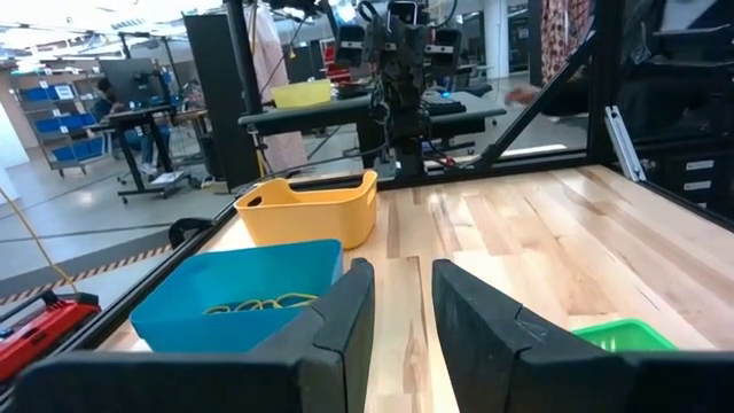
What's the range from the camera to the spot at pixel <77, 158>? 516.4 cm
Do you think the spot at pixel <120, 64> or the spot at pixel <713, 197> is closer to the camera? the spot at pixel <713, 197>
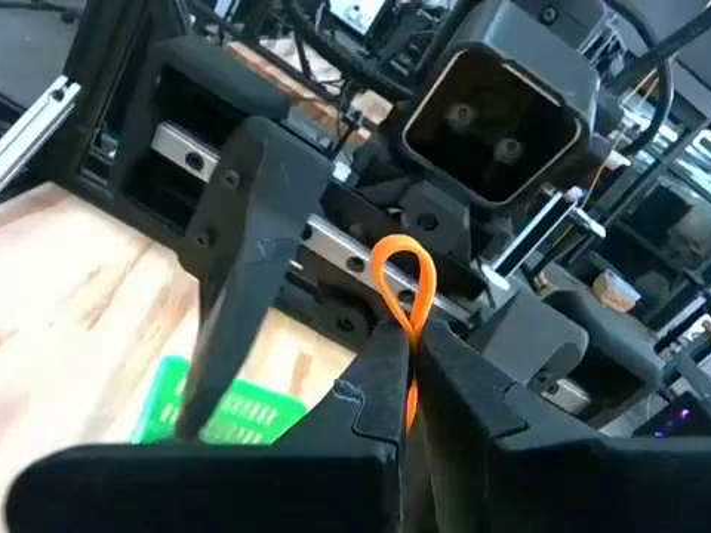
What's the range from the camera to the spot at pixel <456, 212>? 15.6 cm
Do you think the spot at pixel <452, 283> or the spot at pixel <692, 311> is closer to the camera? the spot at pixel <452, 283>
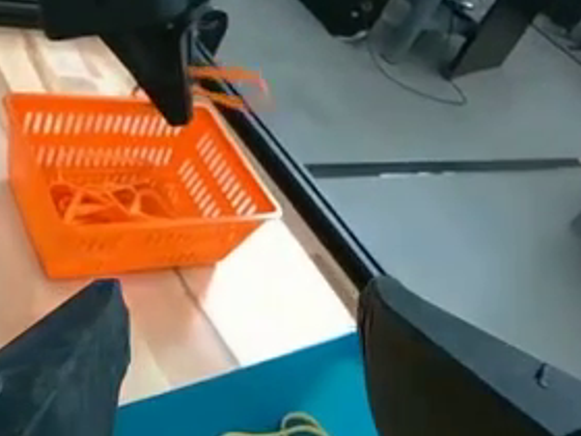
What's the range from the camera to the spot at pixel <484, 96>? 371.6 cm
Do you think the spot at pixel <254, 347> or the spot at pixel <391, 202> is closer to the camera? the spot at pixel <254, 347>
